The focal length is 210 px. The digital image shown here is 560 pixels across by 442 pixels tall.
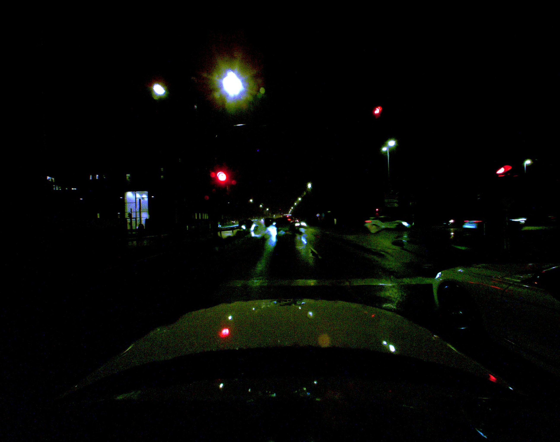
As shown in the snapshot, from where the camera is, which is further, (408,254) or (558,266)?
(408,254)

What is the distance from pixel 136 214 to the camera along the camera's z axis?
28.2m

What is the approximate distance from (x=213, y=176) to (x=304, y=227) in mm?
15171

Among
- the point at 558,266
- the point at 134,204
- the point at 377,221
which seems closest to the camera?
the point at 558,266

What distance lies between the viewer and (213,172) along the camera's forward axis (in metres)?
8.79

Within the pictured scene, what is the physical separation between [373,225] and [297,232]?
8583 millimetres

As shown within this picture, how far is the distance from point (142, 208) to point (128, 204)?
1571 millimetres

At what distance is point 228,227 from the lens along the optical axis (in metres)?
18.2

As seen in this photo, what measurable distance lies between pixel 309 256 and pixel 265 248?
3.35 meters

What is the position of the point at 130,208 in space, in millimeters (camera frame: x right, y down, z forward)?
(-20384, -1511, 27833)

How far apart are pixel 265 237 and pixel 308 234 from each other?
443 centimetres

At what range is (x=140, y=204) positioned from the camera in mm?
28537

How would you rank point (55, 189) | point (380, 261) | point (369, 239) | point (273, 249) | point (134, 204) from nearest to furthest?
point (55, 189)
point (380, 261)
point (273, 249)
point (369, 239)
point (134, 204)

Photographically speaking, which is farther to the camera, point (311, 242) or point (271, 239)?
point (271, 239)

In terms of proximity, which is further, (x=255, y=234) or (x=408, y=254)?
(x=255, y=234)

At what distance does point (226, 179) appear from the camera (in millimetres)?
8849

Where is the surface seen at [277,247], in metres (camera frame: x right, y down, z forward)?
(-0.35, 1.50, 11.66)

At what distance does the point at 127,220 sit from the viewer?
32.3 meters

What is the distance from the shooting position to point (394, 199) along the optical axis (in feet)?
84.0

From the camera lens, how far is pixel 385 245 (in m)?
11.6

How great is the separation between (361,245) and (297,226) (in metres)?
11.4

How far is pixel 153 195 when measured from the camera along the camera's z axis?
140 ft

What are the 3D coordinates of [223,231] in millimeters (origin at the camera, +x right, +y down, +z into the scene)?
(-5125, 977, 17685)
